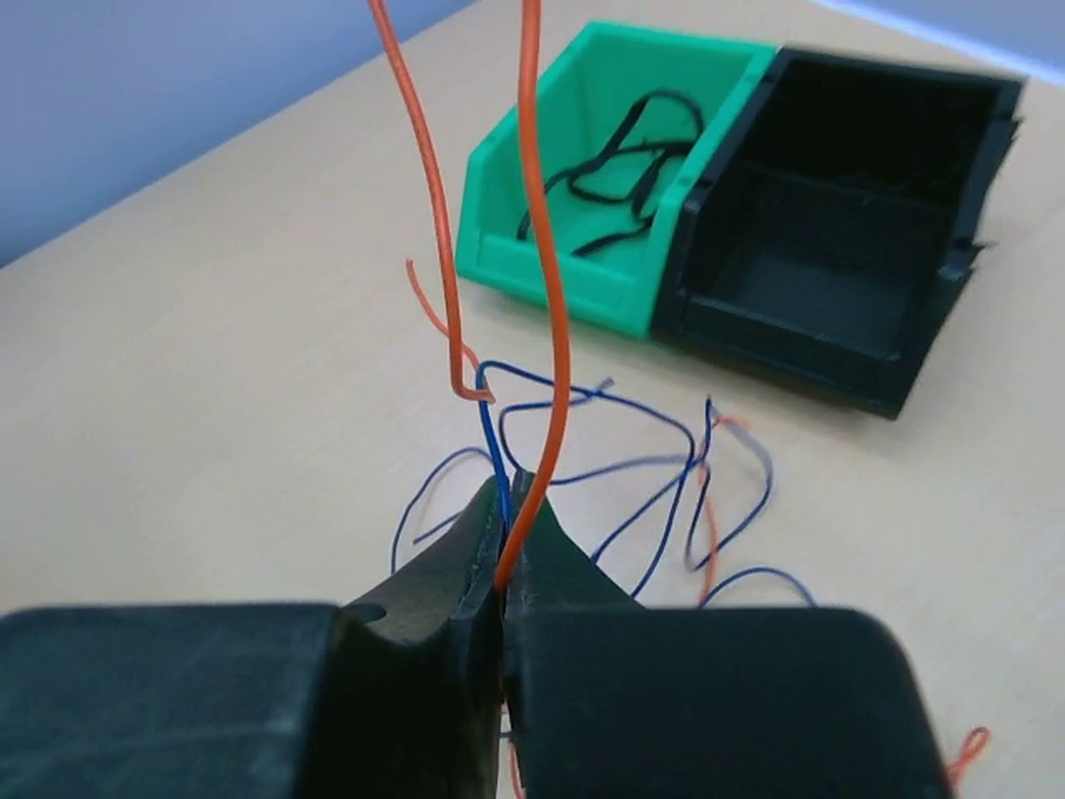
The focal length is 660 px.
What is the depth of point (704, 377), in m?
0.344
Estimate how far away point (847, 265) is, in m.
0.366
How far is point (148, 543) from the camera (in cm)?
34.7
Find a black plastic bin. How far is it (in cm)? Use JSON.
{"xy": [822, 253], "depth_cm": 37.3}
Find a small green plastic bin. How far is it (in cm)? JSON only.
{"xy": [611, 65], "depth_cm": 41.4}
